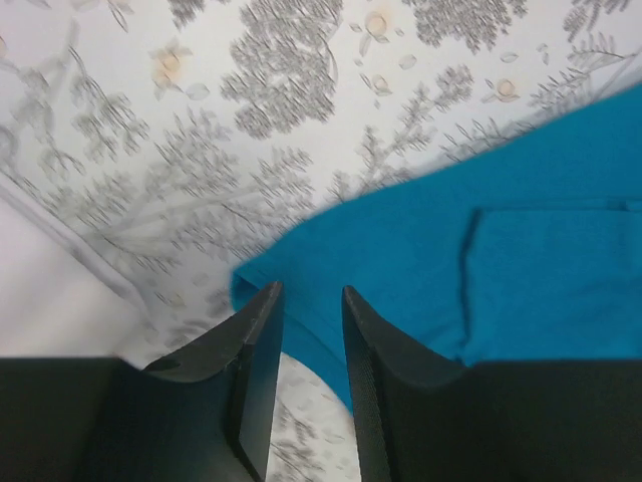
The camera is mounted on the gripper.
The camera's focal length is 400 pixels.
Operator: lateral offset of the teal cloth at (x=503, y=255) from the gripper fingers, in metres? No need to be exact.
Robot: right: 0.11
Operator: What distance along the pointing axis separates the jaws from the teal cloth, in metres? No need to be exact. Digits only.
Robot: 0.05
